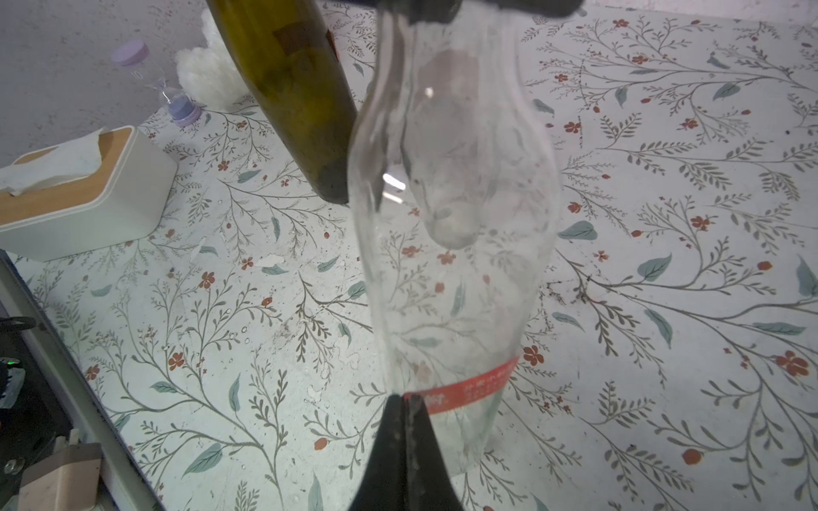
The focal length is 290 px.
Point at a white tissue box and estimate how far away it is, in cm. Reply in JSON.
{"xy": [103, 210], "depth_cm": 31.6}
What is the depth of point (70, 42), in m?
0.436
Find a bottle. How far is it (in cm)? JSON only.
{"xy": [277, 36], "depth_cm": 19.3}
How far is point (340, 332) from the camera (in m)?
0.261
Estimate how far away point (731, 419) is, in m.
0.188
